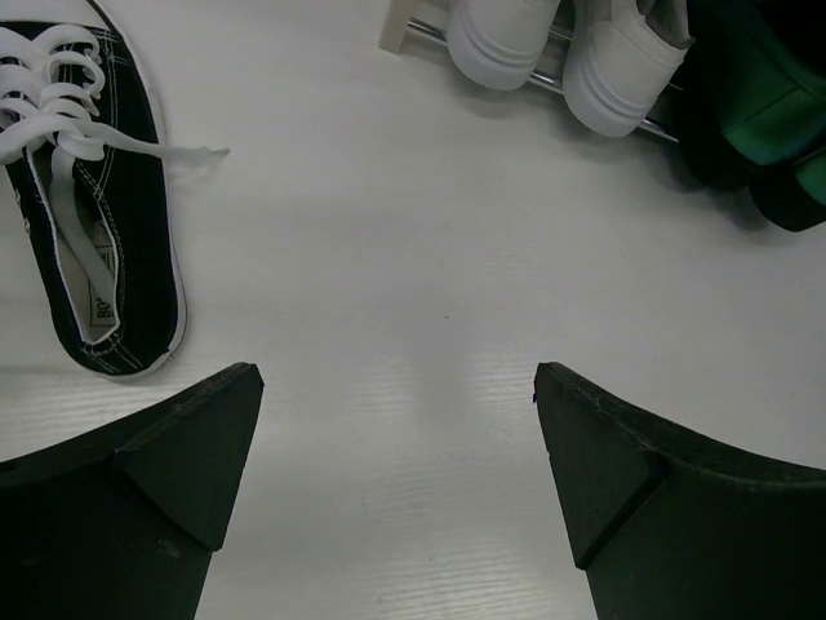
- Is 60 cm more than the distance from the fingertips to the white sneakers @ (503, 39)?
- yes
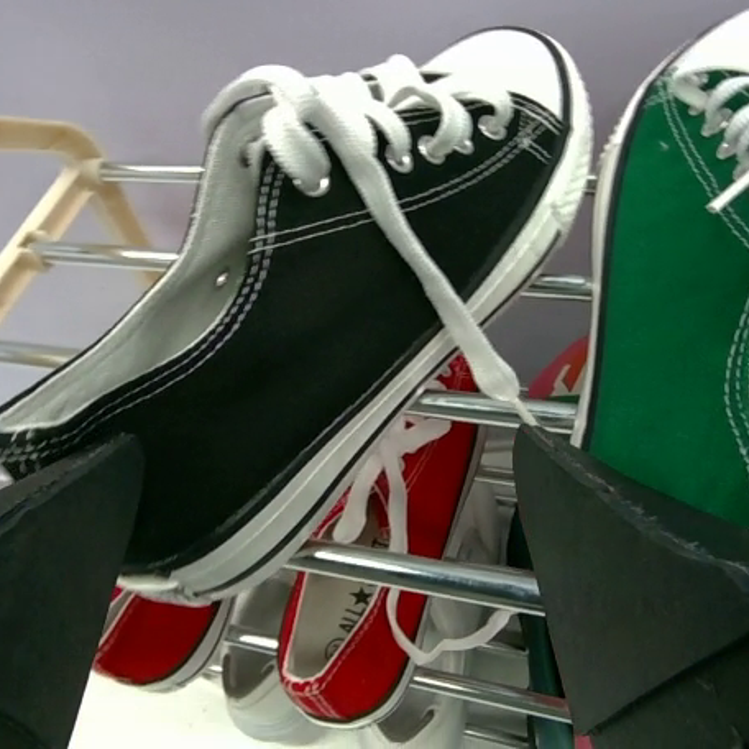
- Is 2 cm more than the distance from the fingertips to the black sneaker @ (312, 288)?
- no
